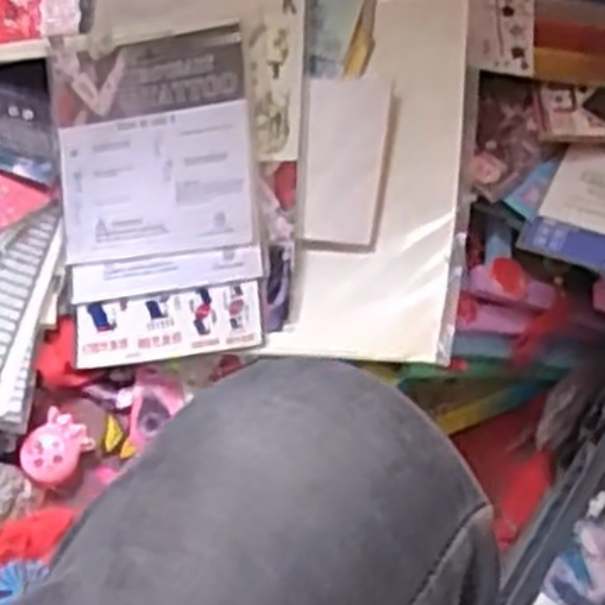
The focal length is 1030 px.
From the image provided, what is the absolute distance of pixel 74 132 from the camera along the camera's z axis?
82.1 cm

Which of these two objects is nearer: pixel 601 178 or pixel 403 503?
pixel 403 503

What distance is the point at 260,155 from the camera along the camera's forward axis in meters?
0.774

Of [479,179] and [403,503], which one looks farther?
[479,179]

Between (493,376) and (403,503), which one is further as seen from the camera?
(493,376)

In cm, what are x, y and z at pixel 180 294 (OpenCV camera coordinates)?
(-9.4, -0.7, 78.9)

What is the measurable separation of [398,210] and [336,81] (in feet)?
0.361

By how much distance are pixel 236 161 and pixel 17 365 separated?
0.747 ft

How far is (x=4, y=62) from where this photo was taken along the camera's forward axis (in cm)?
85.2

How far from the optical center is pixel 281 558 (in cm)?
30.7

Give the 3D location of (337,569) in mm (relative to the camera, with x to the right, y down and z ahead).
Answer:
(10, 80, 309)

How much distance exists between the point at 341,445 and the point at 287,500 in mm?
25

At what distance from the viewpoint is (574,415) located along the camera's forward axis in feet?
2.579

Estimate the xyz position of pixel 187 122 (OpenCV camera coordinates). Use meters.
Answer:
(-0.089, -0.140, 0.792)

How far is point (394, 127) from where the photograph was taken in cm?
73.3

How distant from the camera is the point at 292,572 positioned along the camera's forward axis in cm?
30.7

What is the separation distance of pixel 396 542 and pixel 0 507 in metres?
0.518

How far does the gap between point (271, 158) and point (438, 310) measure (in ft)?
0.588

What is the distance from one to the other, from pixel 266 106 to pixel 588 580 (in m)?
0.416

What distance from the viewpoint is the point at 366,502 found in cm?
31.5

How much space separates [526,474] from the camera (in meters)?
0.793
